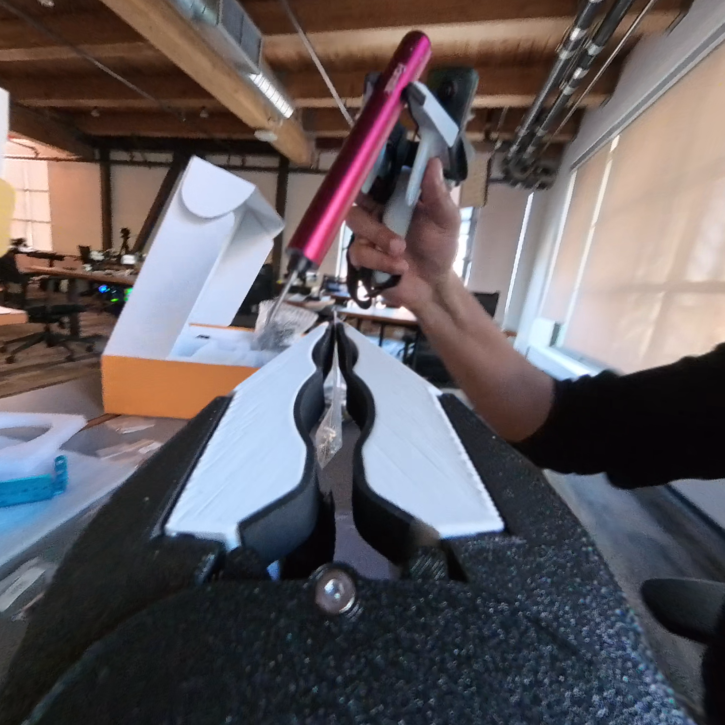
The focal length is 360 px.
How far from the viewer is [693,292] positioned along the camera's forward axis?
240.5 centimetres

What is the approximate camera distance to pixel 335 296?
4.19 meters

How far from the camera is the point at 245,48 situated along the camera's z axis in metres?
3.03

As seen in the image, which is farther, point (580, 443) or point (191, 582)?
point (580, 443)

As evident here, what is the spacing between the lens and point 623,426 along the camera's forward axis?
37.6 cm

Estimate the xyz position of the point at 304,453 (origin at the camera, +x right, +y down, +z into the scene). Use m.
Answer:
(-0.013, 0.020, 0.078)

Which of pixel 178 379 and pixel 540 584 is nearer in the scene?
pixel 540 584

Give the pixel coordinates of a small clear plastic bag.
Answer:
[331,422]

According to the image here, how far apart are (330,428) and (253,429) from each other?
0.11m

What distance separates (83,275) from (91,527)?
156.15 inches

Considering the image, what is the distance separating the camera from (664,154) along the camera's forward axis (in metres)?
2.92

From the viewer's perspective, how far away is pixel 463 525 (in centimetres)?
6.6

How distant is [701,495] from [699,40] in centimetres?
300.1

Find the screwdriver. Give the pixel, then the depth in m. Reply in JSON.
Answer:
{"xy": [352, 155], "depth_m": 0.191}

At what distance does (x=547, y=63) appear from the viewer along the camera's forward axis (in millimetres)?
3886

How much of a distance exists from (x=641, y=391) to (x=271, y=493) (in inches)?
16.73

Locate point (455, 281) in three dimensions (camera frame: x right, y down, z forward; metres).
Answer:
(0.093, -0.083, 0.373)

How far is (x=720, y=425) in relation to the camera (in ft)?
1.08

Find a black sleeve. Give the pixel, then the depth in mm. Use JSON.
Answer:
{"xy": [651, 417], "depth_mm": 364}

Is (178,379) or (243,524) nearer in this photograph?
(243,524)
